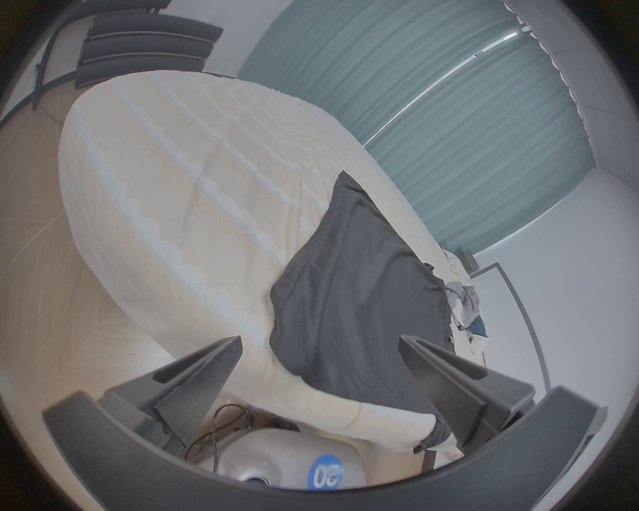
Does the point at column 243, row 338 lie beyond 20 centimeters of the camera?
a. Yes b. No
b

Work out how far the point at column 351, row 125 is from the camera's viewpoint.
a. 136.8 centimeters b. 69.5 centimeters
a

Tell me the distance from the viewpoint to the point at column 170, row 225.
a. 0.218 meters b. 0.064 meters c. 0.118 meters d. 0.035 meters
c

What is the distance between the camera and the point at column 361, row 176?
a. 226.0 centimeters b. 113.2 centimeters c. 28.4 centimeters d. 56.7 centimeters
d

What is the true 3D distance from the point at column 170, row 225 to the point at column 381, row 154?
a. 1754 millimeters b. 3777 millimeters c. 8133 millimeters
a

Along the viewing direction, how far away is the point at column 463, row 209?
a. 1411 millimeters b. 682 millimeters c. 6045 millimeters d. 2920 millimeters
a

